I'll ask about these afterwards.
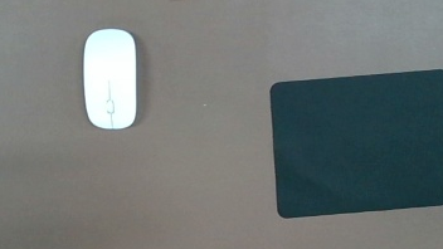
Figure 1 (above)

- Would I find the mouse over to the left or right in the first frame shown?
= left
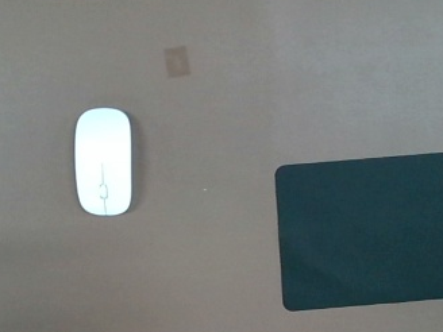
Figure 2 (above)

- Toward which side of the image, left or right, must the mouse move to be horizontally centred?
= right
